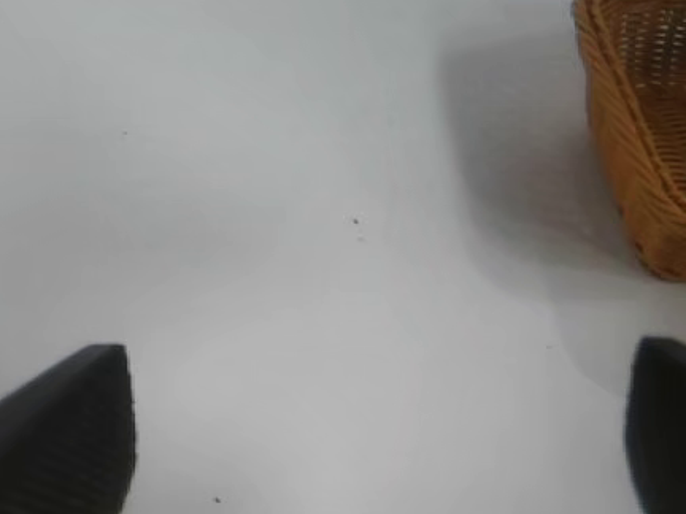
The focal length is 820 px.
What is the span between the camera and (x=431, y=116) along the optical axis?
50.3cm

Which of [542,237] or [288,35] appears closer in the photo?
[542,237]

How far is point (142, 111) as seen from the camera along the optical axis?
1.619 feet

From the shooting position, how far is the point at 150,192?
45.6 cm

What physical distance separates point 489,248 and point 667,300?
97 mm

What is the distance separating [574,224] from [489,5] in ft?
0.659

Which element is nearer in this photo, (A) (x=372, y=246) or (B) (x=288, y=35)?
(A) (x=372, y=246)

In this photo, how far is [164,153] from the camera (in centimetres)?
47.4

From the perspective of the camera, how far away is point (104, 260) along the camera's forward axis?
42.6cm

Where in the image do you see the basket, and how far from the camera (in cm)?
(618, 108), 40.8 cm

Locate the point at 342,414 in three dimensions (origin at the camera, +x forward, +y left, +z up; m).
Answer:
(0.379, 0.000, -0.072)

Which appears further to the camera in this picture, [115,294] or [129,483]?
[115,294]

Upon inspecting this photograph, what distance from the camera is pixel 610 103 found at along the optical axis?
0.416 m

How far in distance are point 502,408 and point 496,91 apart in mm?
225

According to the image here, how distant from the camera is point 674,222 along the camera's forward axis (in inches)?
14.23

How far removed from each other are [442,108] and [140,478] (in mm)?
282

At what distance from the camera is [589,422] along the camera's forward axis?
0.382 metres

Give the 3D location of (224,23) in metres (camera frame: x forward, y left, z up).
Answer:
(0.546, 0.078, 0.156)
